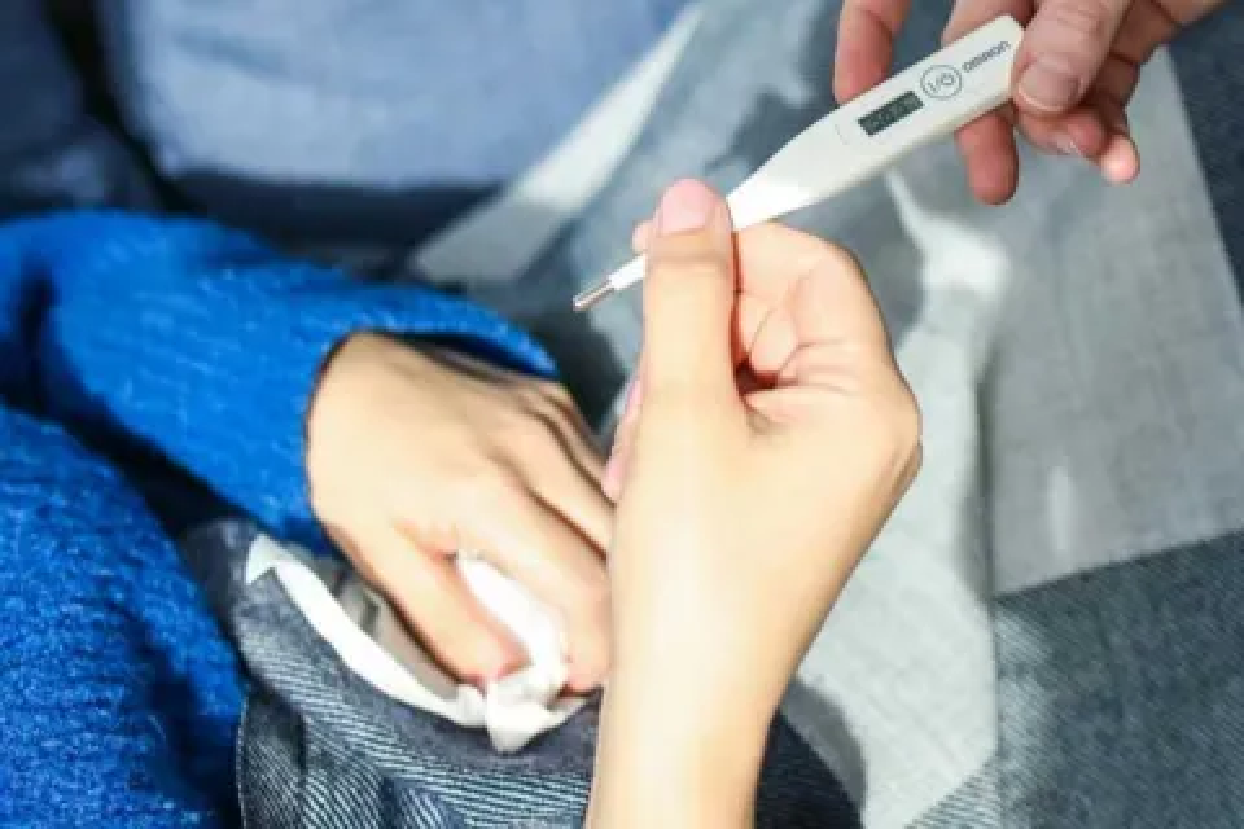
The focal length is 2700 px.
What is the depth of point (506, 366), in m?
0.79
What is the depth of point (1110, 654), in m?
0.71
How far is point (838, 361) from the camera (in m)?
0.61
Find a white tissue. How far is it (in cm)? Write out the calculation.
Position in the image: (418, 669)
Edges: (247, 573), (581, 705)
Apparent size = sqrt((581 - 247)^2 + (705 - 573)^2) = 359 px
True size ≈ 9.5 cm
Depth = focal length * true size / apparent size = 2700 * 9.5 / 359 = 71.4 cm
